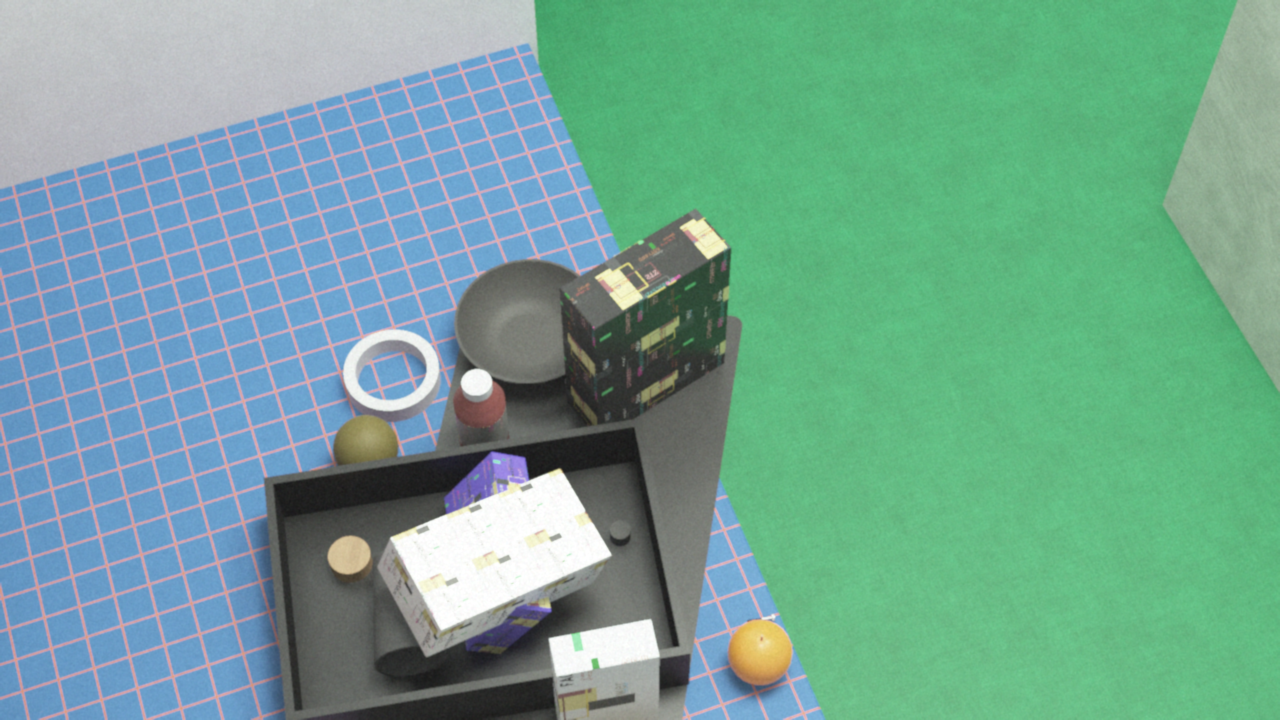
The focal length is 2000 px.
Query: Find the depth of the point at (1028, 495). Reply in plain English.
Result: The point at (1028, 495) lies at roughly 3.08 m from the camera.
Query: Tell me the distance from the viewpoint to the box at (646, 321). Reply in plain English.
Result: The depth at the box at (646, 321) is 1.96 m.
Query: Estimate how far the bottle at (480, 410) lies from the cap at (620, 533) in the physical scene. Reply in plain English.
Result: The real-world distance between the cap at (620, 533) and the bottle at (480, 410) is approximately 0.19 m.
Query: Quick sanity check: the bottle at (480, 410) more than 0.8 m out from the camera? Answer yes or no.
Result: Yes.
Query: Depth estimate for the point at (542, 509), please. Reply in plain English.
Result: Along the camera's viewing axis, the point at (542, 509) is 1.90 m out.
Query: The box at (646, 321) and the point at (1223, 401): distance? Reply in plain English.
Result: The vector from the box at (646, 321) to the point at (1223, 401) has a length of 1.52 m.
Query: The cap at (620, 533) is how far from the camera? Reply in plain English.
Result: The cap at (620, 533) has a depth from the camera of 2.01 m.
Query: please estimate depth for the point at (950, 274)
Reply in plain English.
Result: The distance from the camera to the point at (950, 274) is 3.30 m.
